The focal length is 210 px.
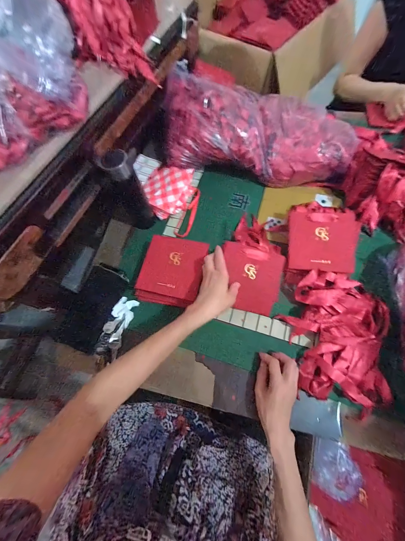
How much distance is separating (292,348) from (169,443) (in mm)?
343

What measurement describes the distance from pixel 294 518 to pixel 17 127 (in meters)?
0.734

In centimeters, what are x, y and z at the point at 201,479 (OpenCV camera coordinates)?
(-0.2, 42.0, 43.0)

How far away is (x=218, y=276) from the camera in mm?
419

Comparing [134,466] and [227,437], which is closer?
[134,466]

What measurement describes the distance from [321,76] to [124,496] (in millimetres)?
1455

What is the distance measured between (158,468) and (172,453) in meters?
0.039

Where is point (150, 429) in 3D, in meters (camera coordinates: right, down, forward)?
(-0.119, 0.362, 0.489)

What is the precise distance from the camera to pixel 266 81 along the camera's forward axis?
28.94 inches

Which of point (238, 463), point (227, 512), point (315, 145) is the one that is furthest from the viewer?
point (315, 145)

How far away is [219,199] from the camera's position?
64.3 cm

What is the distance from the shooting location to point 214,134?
0.558 meters

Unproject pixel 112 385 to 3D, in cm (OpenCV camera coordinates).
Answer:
(-13.9, 17.7, 33.0)

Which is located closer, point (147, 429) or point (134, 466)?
point (134, 466)

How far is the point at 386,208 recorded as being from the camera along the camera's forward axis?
0.535 m

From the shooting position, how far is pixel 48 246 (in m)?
0.425

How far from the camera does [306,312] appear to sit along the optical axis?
471mm

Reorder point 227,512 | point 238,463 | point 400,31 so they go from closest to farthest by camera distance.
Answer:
point 227,512 → point 238,463 → point 400,31

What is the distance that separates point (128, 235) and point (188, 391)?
0.415 metres

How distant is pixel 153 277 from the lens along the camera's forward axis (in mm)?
481

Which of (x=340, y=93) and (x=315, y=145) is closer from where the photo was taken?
(x=315, y=145)

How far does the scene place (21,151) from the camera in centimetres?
34.6

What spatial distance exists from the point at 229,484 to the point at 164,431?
16.8cm
